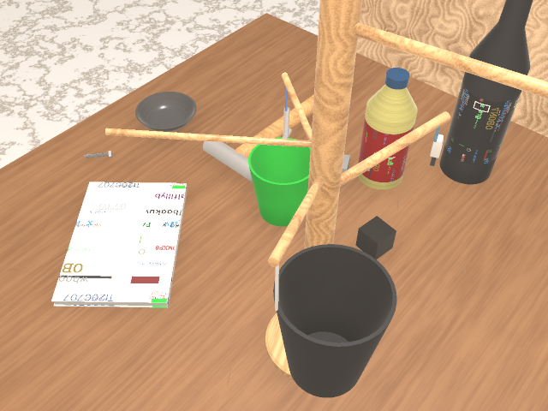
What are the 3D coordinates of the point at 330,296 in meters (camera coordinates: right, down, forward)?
(0.048, 0.078, 0.507)

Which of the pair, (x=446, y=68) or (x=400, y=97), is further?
(x=446, y=68)

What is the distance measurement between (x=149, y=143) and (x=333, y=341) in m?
0.52

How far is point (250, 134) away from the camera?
949 millimetres

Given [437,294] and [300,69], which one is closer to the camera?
[437,294]

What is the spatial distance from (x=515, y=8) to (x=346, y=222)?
337 millimetres

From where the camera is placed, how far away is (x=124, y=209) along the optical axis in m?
0.82

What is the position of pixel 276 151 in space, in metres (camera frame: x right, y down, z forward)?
(0.004, -0.074, 0.809)

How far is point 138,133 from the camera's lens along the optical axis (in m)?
0.46

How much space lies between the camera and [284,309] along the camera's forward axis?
1.560 ft

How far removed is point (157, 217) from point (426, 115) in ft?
1.56

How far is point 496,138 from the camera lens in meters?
0.81

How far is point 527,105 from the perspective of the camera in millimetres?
1226

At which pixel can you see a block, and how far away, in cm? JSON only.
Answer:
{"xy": [376, 237], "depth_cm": 75.8}

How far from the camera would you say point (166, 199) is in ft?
2.74

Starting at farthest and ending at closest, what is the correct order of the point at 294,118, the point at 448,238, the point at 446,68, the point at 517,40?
the point at 446,68 > the point at 294,118 > the point at 448,238 > the point at 517,40

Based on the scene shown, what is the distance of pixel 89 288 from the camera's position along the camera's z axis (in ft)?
2.40

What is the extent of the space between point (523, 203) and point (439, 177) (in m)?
0.12

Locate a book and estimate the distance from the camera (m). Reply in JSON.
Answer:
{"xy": [123, 247], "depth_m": 0.777}
